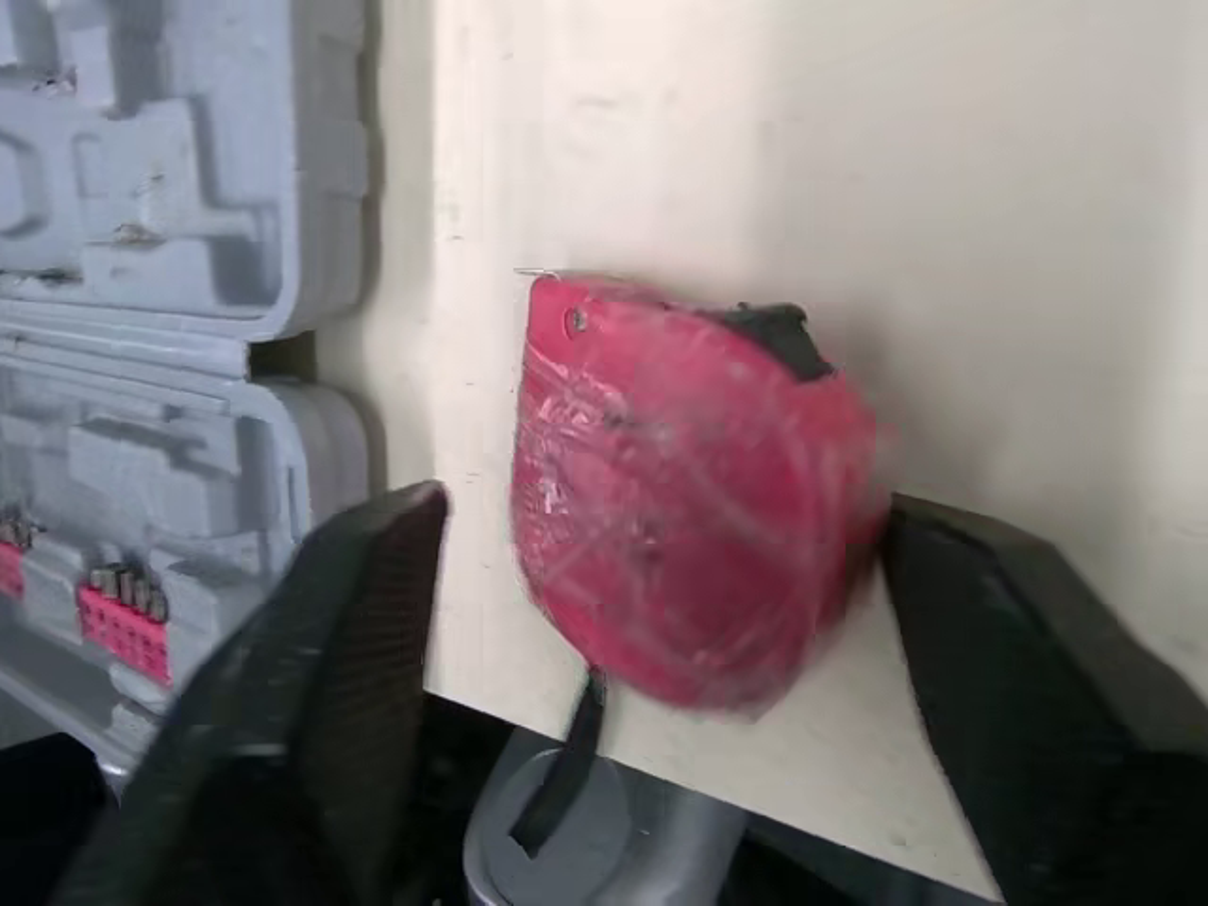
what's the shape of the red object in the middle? it's mostly rounded, with a more squared-off corner at the upper left.
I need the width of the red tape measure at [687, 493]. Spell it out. Five centimetres.
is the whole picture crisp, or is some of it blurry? some of it is blurry, including parts of the red object and the gripper.
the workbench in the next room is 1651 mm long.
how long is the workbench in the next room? 1651 mm long
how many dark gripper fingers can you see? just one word two
